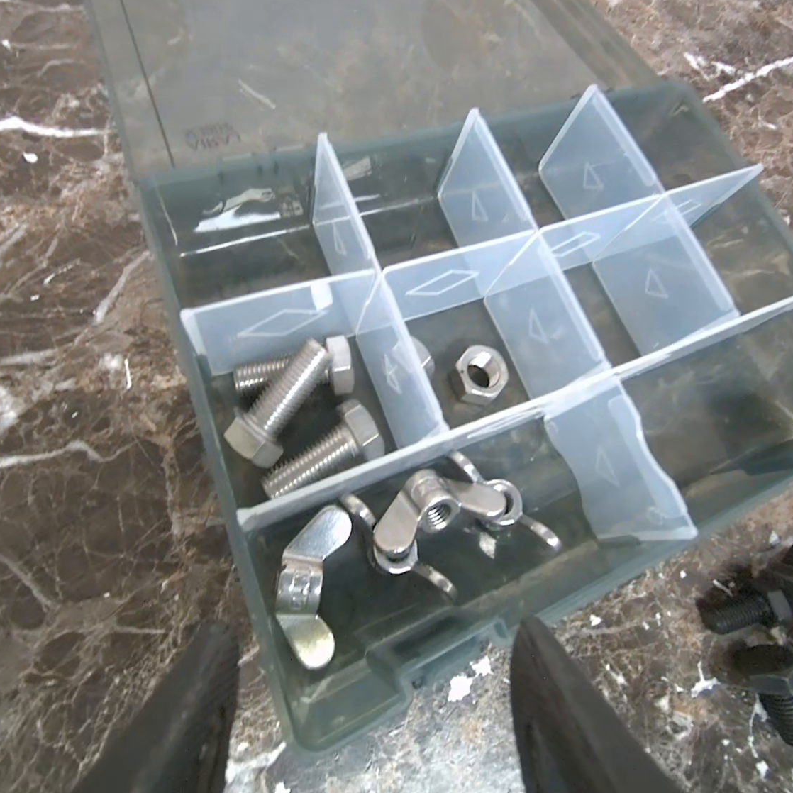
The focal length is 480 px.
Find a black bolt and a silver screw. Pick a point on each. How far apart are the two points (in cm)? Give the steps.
Black bolt: at (772, 667), depth ≈ 20.0 cm
Silver screw: at (252, 433), depth ≈ 18.3 cm
Offset in the image plane ≈ 23.3 cm
Depth offset = 20.0 − 18.3 = 1.7 cm
Straight-line distance = √(offset in the image plane² + depth offset²) = √(23.3² + 1.7²) = 23.4 cm
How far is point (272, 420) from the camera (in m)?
0.188
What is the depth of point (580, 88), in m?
0.322
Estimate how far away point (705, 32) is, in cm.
37.7
